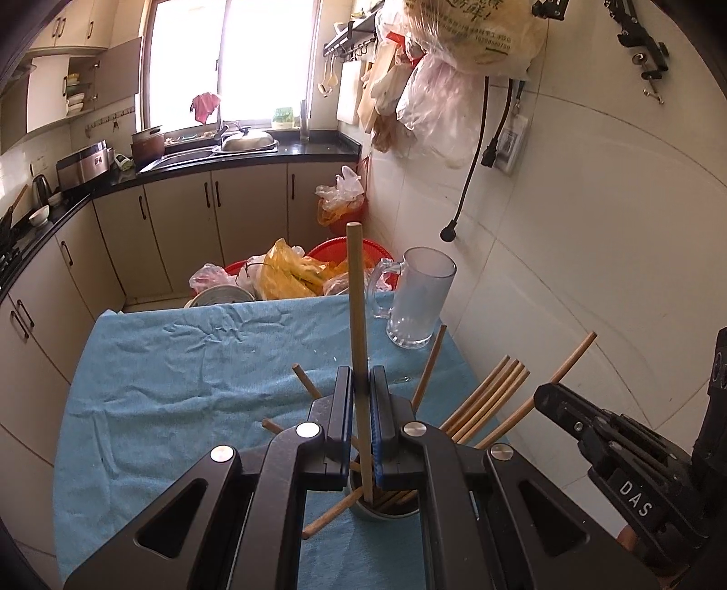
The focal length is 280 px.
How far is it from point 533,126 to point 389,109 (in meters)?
0.465

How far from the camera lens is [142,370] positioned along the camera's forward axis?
0.337 meters

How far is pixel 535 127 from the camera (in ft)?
1.069

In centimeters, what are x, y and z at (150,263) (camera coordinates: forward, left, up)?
(120.6, 115.8, 21.5)

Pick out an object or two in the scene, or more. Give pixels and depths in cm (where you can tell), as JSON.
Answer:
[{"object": "grey cup", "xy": [386, 511]}, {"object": "tiled wall", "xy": [591, 250], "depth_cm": 28.9}, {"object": "clear glass mug", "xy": [420, 300]}, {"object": "blue cloth", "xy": [191, 363], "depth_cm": 36.9}]

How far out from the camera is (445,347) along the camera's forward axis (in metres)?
0.464

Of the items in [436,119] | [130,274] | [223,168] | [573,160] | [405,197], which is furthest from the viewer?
[130,274]

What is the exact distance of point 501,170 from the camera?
425 millimetres

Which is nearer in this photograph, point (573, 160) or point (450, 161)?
point (573, 160)

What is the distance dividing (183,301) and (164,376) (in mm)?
1278

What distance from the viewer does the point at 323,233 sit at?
56.18 inches

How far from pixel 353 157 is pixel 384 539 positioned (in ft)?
4.428

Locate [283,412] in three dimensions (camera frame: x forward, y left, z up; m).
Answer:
(0.341, 0.102, -0.146)

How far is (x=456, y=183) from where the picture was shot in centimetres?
57.1

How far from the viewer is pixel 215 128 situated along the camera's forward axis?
1314mm

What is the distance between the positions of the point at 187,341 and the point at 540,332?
592mm

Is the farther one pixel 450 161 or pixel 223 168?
pixel 223 168

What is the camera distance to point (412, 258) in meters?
0.403
